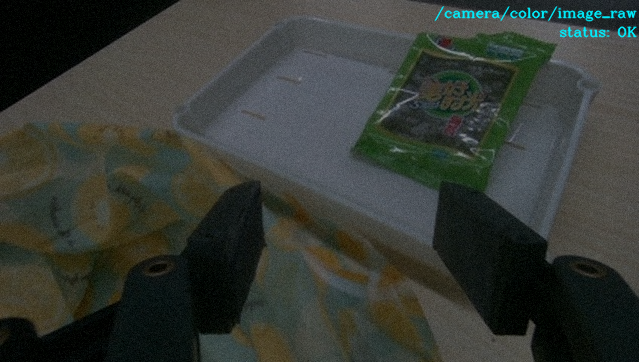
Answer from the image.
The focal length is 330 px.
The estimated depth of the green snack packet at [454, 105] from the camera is 10.6 inches.
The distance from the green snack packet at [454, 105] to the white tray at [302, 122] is 5.6 inches.
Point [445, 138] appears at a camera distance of 10.2 inches.
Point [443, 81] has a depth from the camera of 11.1 inches.
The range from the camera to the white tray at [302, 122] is 13.0 inches.
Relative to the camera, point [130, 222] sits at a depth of 8.8 inches.
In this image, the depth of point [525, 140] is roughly 10.7 inches.
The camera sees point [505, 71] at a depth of 10.5 inches.
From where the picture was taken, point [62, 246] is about 8.3 inches away.
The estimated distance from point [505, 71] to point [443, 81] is 1.9 inches.
